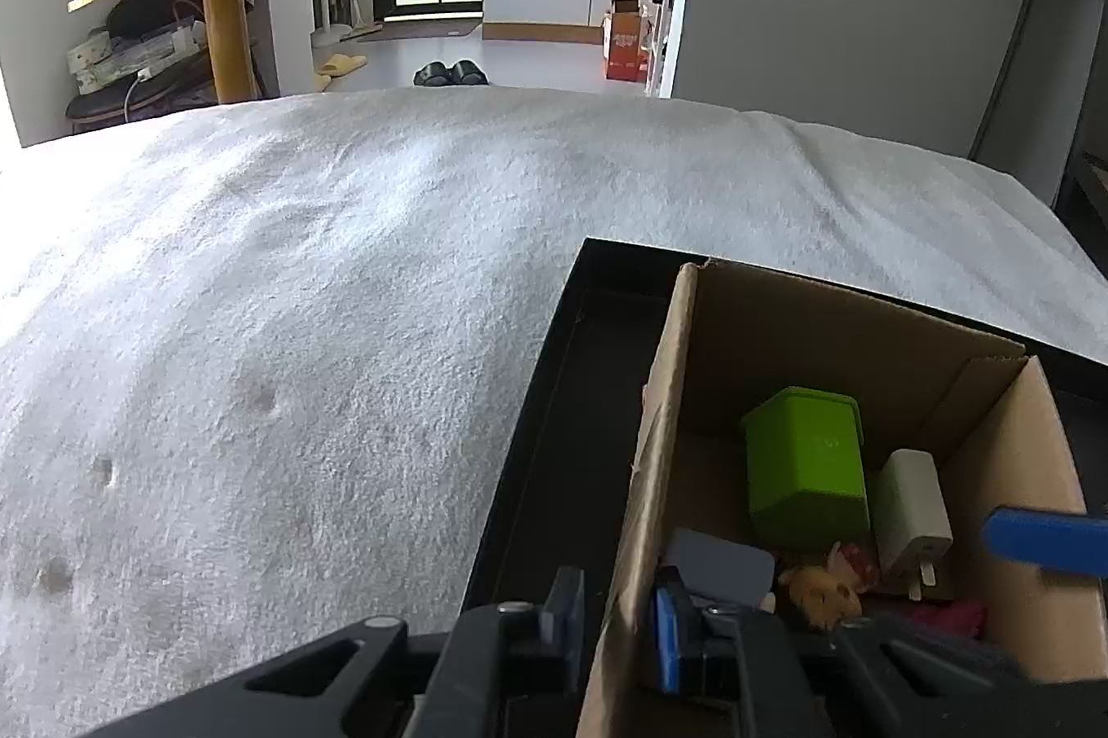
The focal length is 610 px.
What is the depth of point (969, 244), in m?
0.46
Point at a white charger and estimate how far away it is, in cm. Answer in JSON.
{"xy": [910, 516], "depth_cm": 21.1}
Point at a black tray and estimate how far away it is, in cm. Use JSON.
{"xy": [561, 490], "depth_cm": 24.8}
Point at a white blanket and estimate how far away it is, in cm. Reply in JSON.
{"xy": [258, 336], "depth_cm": 29.5}
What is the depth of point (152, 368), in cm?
27.3
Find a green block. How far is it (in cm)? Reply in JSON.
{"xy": [806, 435], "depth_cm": 21.5}
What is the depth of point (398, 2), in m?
2.36
